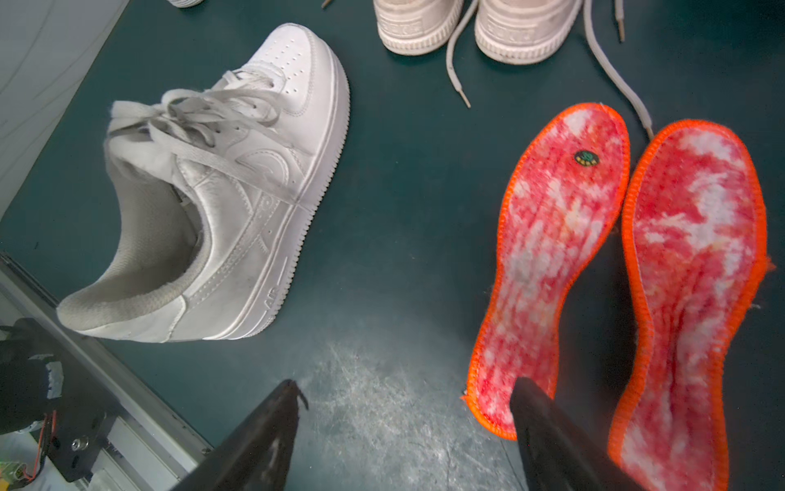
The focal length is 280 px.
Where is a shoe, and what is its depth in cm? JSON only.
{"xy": [241, 145], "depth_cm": 20.1}
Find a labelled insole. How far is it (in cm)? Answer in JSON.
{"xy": [568, 183], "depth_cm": 21.1}
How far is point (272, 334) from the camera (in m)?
0.253
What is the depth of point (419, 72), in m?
0.276
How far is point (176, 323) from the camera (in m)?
0.183
